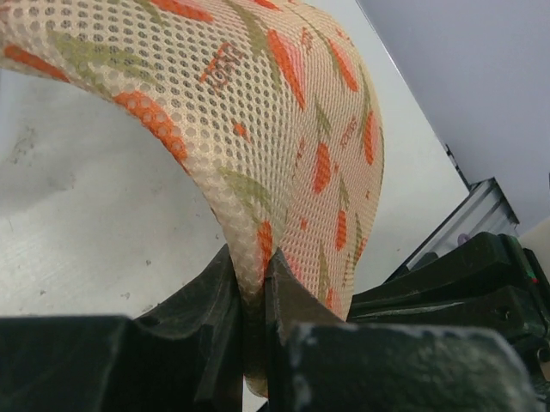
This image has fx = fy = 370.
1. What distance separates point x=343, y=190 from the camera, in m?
0.192
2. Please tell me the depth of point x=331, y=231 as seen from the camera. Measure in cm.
18.4
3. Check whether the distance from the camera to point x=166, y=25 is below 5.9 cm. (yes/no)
no
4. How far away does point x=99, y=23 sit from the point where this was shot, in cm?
8.1
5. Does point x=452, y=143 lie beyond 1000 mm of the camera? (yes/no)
no
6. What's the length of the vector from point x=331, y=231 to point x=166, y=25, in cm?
12.1
